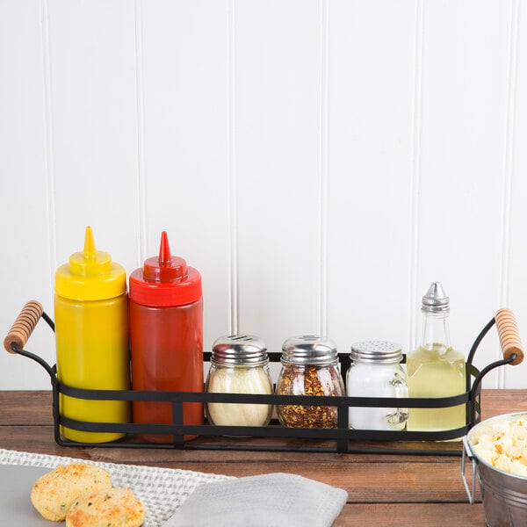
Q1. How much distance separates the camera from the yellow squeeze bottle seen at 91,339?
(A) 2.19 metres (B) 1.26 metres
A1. (B) 1.26 metres

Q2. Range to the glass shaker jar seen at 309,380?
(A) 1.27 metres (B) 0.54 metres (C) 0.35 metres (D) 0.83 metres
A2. (A) 1.27 metres

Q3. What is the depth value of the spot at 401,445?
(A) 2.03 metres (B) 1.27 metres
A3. (B) 1.27 metres

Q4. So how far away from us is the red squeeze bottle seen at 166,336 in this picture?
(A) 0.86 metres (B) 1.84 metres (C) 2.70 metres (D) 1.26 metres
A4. (D) 1.26 metres

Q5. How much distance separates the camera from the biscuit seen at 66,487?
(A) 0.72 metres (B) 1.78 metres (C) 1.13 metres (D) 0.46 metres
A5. (C) 1.13 metres

